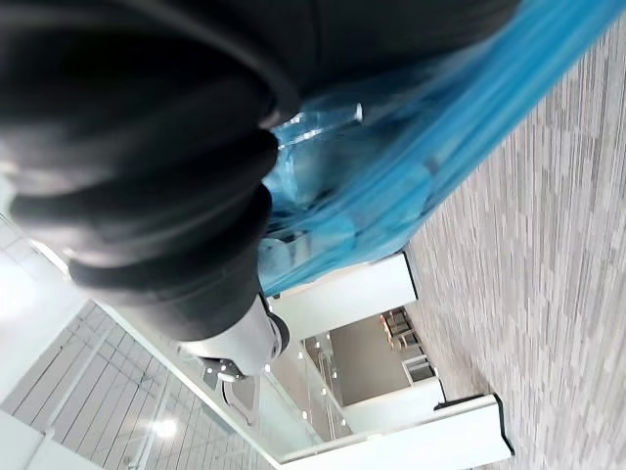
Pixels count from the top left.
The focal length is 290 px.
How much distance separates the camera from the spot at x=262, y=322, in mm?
That's 85 millimeters.
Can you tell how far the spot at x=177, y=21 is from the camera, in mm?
Its depth is about 30 millimeters.
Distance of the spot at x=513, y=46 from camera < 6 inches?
yes
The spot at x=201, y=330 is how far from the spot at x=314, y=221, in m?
The distance is about 0.046 meters.
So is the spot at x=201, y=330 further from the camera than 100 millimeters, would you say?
no
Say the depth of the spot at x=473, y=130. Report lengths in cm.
7.6 centimeters or so.
